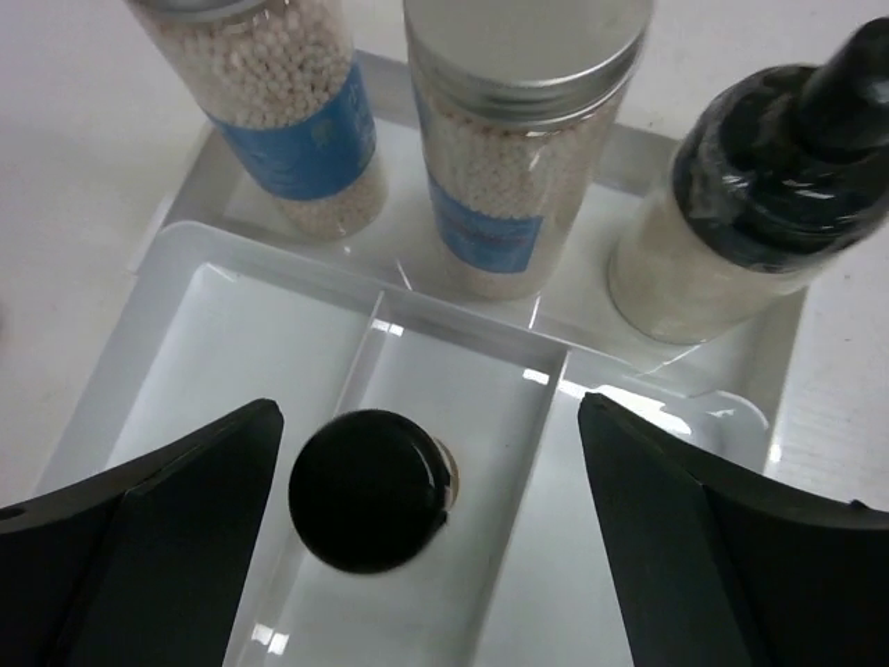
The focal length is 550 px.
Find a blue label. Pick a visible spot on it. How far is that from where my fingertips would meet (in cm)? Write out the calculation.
Where the fingertips would meet: at (428, 409), depth ≈ 14.9 cm
Blue label: at (313, 159), depth ≈ 20.3 cm
Forward = object depth - fingertip depth = 20.3 - 14.9 = 5.4 cm
Right of the fingertips ≈ -4.5 cm
Down from the fingertips ≈ -8.6 cm
Distance = sqrt(forward^2 + right^2 + down^2) = sqrt(5.4^2 + (-4.5)^2 + (-8.6)^2) = 11.1 cm
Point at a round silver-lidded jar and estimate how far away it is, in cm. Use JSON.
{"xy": [520, 79], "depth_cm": 11.5}
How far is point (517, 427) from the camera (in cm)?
24.1
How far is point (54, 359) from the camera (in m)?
0.26
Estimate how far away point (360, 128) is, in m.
0.21
